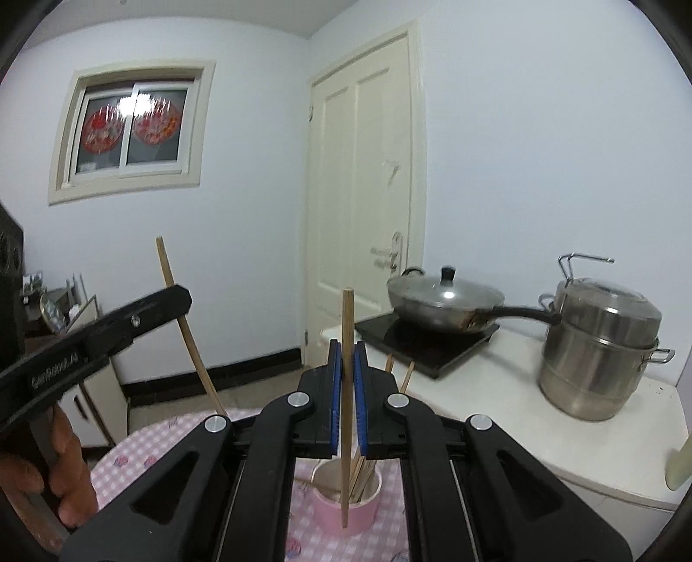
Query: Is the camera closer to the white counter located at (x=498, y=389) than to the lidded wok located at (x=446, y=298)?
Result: Yes
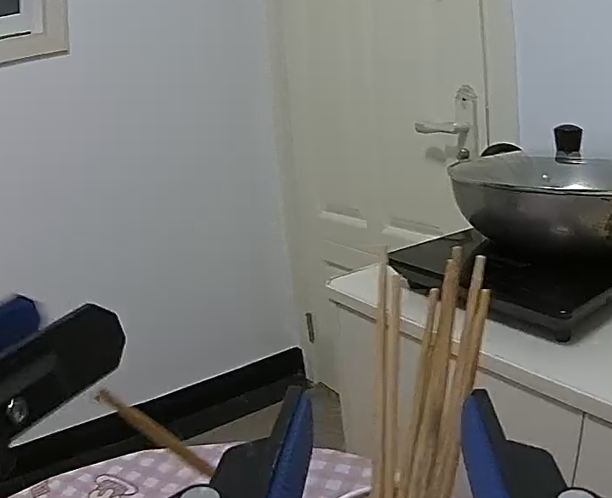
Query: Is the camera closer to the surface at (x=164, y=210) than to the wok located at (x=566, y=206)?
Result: No
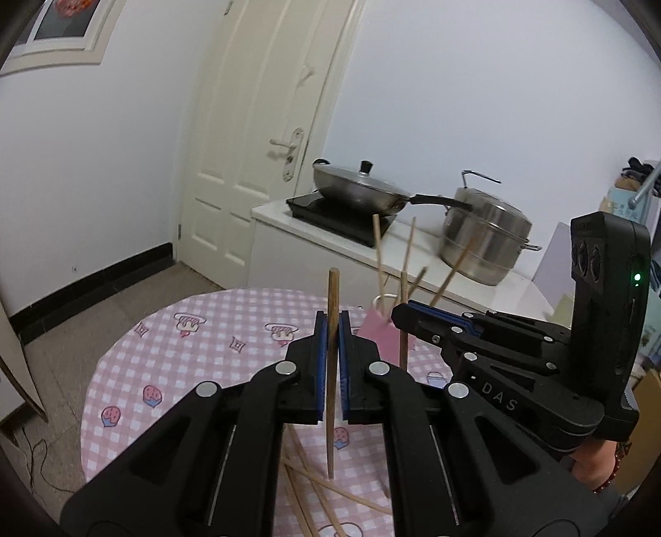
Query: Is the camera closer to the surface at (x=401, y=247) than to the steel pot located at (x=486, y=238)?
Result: No
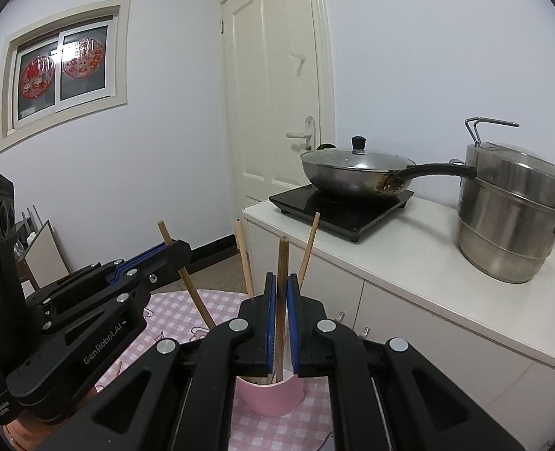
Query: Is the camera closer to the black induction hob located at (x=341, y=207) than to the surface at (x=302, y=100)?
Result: Yes
